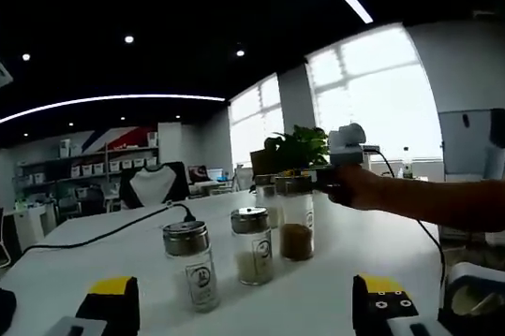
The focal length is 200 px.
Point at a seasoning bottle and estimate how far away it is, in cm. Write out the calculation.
Position in the image: (250, 226)
Opposite edges: (236, 248), (270, 244)
Span in the image = sqrt((270 - 236)^2 + (248 - 244)^2) = 34 px
Physical span: about 3.9 cm
Depth = focal length * physical span / span in the image = 200 * 3.9 / 34 = 22.9 cm
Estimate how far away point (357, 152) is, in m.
0.294
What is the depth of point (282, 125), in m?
3.151
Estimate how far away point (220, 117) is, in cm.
456.5
